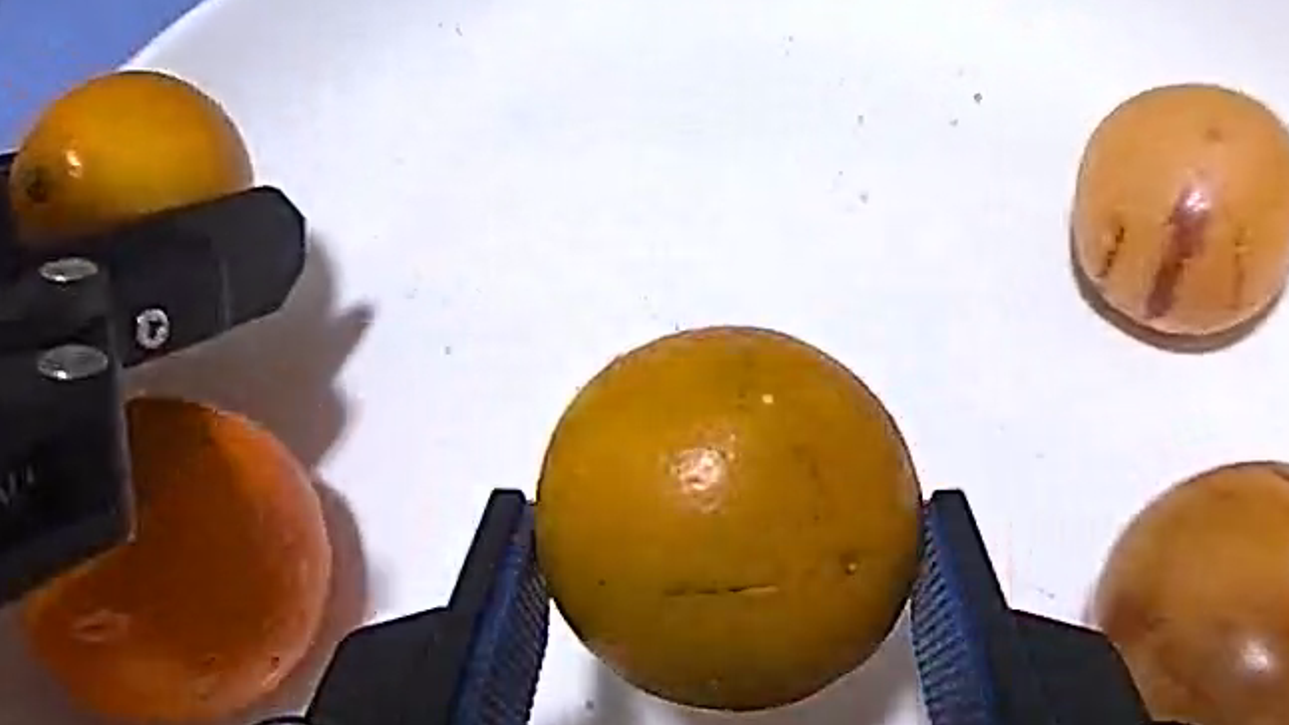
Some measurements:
Query: Please tell me whether the white plate or the big orange at x=730, y=514 is farther from the camera.
Result: The white plate is the more distant one.
Query: width of the big orange at x=730, y=514?
Result: That'd be about 0.035 m.
Query: How far are the big orange at x=730, y=514 and the white plate at x=608, y=92 from each other?
Result: I'd say 0.140 m.
